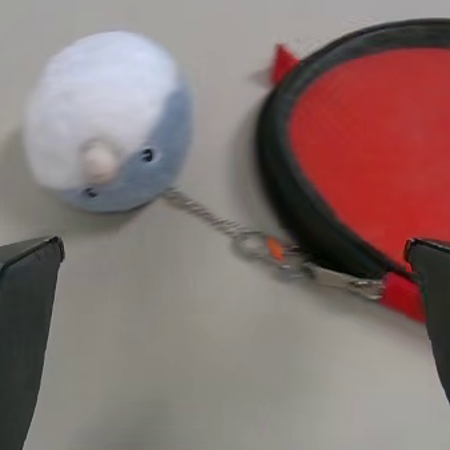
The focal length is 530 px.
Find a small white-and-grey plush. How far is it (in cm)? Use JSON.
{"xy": [111, 121], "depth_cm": 20.0}
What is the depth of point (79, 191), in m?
0.21
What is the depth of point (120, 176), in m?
0.21
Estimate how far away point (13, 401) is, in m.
0.07
